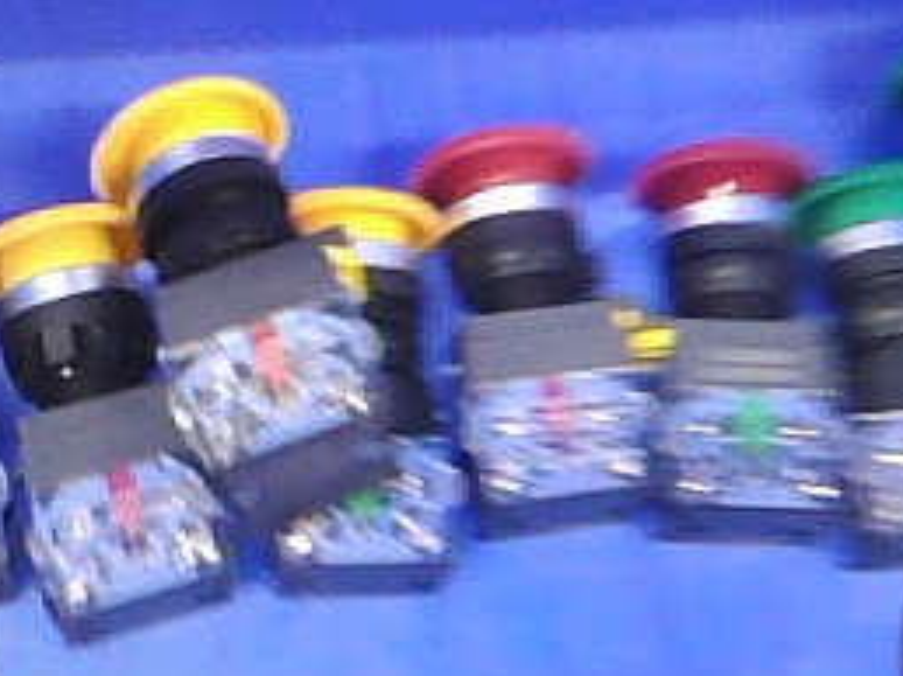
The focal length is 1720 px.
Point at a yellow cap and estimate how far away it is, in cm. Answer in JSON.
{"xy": [201, 106], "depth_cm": 32.0}
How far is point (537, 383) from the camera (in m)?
0.329
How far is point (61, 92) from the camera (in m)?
0.374
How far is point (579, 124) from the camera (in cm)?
38.5
